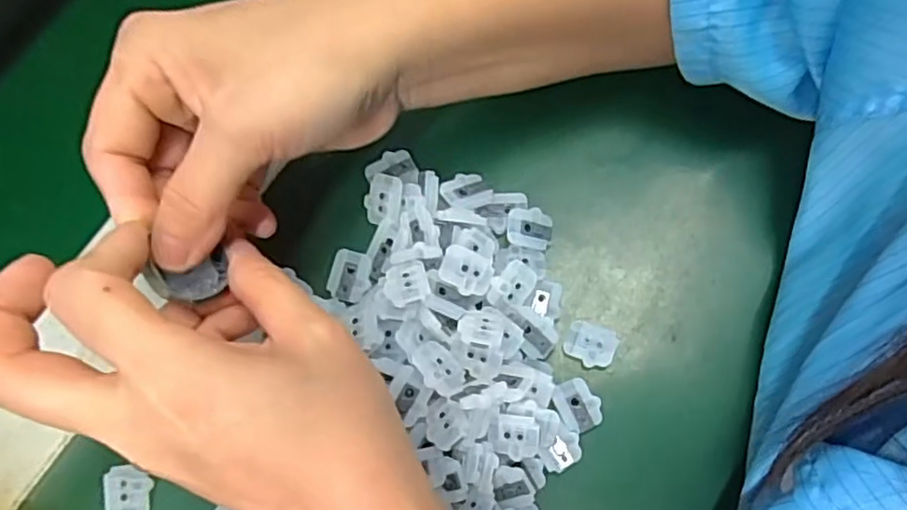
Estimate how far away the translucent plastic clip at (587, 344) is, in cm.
27.5
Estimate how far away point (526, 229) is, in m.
0.279
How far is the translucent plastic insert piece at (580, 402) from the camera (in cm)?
26.8
